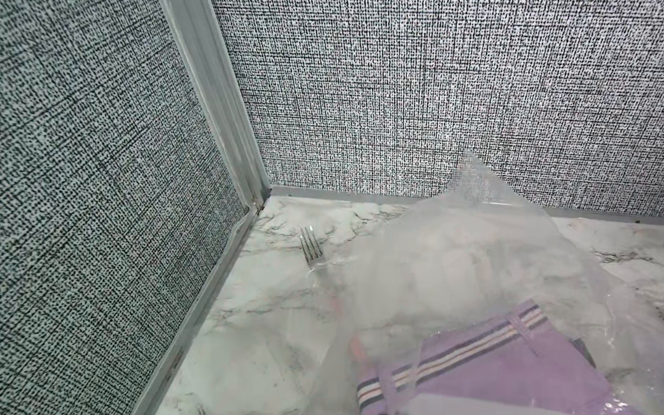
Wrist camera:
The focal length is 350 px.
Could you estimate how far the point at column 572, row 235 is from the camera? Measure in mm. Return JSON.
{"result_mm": 439}
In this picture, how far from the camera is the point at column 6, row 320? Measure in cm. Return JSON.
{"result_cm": 32.9}
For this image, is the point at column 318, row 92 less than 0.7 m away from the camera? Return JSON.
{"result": true}
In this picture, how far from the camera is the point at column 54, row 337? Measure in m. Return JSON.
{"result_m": 0.359}
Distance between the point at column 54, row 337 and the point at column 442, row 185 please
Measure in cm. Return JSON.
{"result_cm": 49.6}
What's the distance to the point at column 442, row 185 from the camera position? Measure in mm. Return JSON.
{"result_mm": 540}
